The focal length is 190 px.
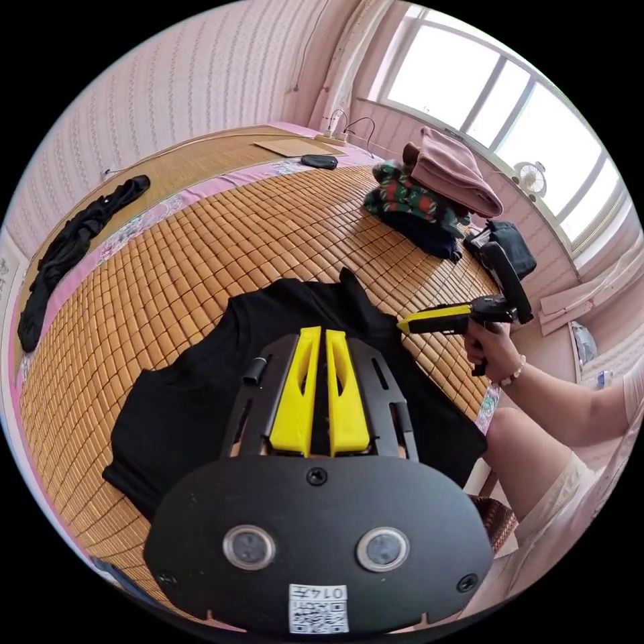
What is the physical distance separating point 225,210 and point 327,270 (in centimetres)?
44.0

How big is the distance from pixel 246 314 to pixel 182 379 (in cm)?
19.8

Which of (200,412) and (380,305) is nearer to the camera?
(200,412)

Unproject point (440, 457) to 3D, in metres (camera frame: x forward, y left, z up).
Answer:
(0.350, -0.288, -0.320)

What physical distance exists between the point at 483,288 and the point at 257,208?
39.33 inches

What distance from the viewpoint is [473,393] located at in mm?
445

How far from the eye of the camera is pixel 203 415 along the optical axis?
297mm

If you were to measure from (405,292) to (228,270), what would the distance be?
50.5 cm

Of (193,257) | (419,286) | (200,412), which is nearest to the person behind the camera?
(200,412)

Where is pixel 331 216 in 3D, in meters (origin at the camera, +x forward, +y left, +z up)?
(0.618, -0.027, 0.408)

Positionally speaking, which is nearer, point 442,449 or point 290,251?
point 442,449

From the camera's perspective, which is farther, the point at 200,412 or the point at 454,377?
the point at 454,377

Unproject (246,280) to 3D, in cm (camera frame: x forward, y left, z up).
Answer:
(44.1, 19.5, 11.9)

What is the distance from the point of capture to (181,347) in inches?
13.54

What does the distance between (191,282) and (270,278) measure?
0.211 meters

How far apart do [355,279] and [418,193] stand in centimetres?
45.4

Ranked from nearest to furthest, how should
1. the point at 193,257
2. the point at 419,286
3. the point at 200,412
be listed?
1. the point at 200,412
2. the point at 193,257
3. the point at 419,286

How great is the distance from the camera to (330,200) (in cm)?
66.4

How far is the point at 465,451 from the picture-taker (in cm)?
36.2

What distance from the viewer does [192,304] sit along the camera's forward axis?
387 mm

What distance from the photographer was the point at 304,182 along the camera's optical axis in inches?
27.55

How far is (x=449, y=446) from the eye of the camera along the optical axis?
0.365 metres

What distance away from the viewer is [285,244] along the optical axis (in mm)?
515
